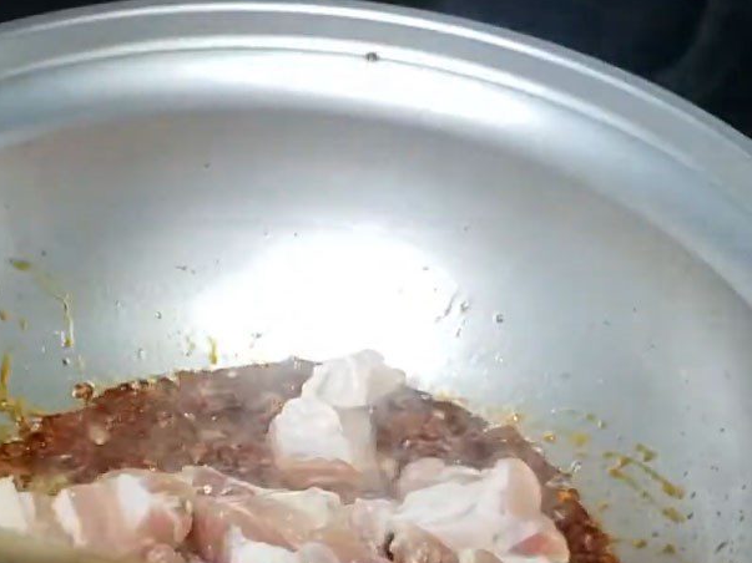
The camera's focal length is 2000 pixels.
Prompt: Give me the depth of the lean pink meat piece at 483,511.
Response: 53.9 cm.

